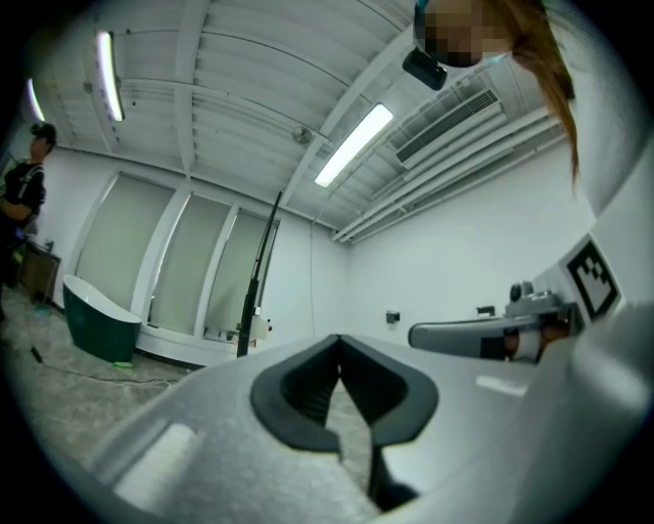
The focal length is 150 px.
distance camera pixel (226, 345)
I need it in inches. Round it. Maybe 60 inches.
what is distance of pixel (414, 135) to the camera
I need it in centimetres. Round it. Around 121 centimetres.
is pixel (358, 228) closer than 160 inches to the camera Yes
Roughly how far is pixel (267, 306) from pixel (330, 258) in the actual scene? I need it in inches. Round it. They're about 52 inches apart.
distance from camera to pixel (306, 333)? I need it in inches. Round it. It's roughly 83 inches from the lens.
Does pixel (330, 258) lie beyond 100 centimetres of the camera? Yes
